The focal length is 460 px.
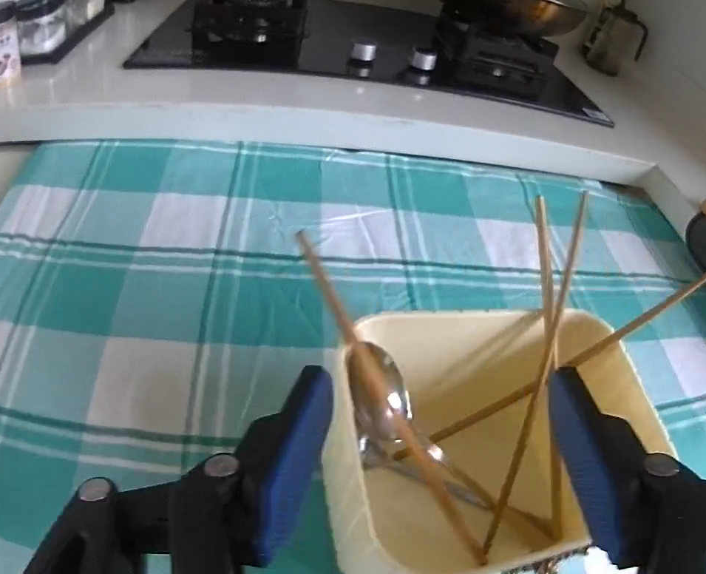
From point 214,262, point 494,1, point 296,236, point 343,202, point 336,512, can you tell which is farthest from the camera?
point 494,1

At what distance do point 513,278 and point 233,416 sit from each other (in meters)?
0.295

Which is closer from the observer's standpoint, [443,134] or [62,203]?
[62,203]

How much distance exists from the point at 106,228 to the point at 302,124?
0.805 feet

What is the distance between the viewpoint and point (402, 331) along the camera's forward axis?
22.9cm

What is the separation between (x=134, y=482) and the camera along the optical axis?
25.8 centimetres

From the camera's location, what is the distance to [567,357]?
0.247 meters

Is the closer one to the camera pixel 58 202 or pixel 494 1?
pixel 58 202

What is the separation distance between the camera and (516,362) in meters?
0.257

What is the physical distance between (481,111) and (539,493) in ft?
1.569

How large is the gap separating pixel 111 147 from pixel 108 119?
0.110 feet

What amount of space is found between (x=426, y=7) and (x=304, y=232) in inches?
30.14

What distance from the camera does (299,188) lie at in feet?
1.560

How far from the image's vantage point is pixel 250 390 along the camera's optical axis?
1.048ft

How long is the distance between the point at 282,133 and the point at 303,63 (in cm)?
14.0

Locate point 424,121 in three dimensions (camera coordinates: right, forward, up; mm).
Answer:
(81, 512, 196)

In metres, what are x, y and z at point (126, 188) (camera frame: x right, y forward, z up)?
(-0.245, 0.436, 0.097)

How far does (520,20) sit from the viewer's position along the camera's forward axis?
23.01 inches

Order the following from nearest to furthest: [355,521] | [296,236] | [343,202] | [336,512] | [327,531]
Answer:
[355,521] < [336,512] < [327,531] < [296,236] < [343,202]

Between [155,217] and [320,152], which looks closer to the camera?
[155,217]

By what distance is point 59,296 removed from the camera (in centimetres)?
33.9

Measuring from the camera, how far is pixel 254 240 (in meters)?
0.419

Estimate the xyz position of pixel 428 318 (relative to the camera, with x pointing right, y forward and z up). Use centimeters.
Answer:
(3.8, 22.7, -1.6)
